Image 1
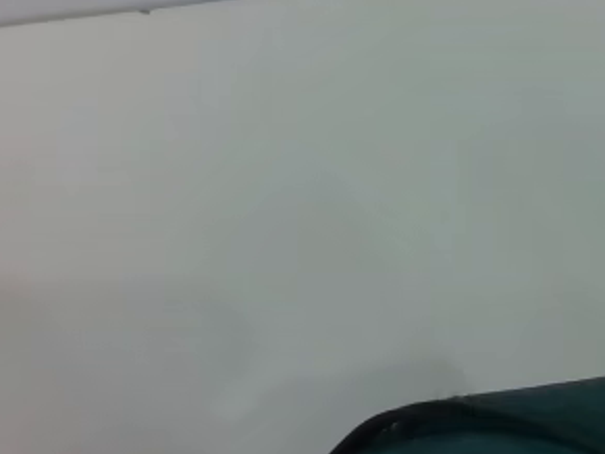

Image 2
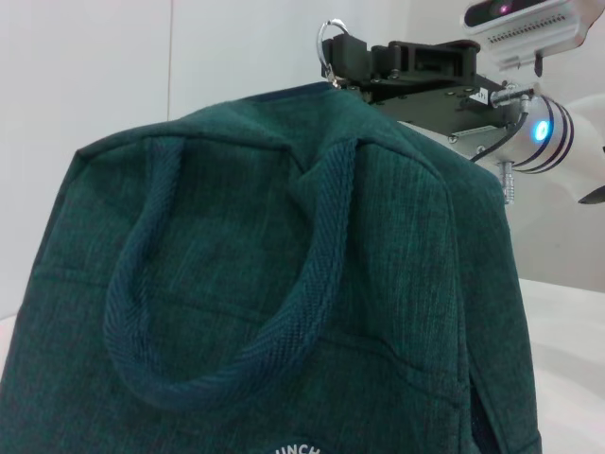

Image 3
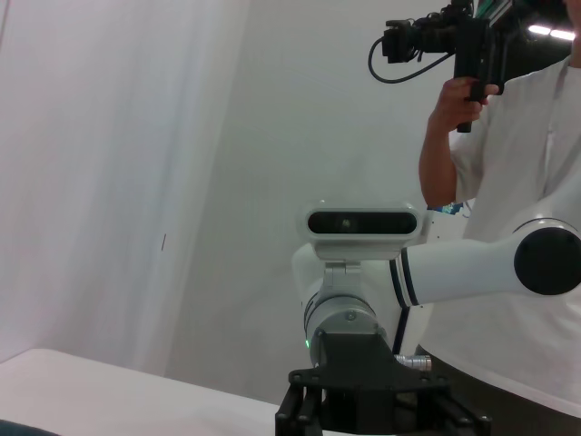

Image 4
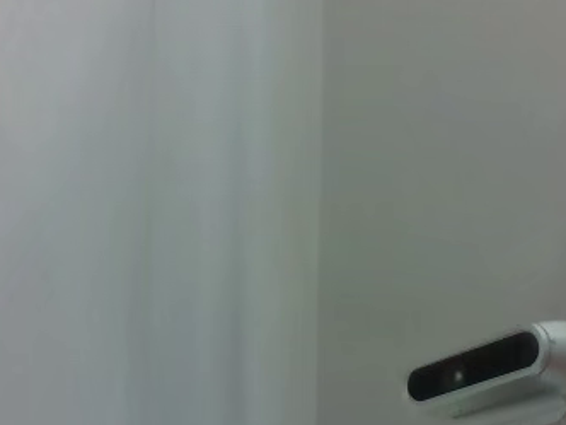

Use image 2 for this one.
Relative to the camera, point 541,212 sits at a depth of 1.575 metres.
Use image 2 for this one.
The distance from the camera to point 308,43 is 0.978 metres.
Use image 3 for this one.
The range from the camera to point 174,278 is 1.528 metres.
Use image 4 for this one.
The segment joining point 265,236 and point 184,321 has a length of 0.318 metres.
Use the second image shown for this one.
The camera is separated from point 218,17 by 0.711 metres.
